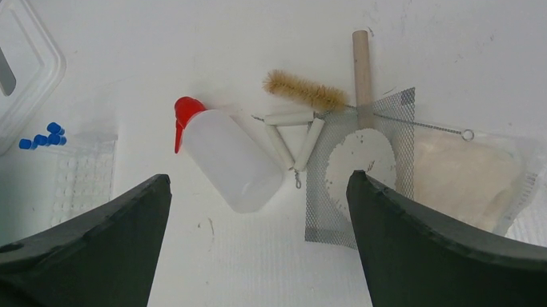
Input: Which side of the white squeeze bottle at pixel 240,170 needs a block so the wooden handle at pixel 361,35 can't slide sideways into it, left or right, from the camera's view?
Output: Right.
Input: To grab the white squeeze bottle at pixel 240,170 from the side while staying clear of the wooden handle, approach from its right or left side, camera's view?
Output: Left.
Input: Which of the wooden handle or the white squeeze bottle at pixel 240,170 would a wiper moving upward from the image's bottom border reach sooner?
Output: The white squeeze bottle.
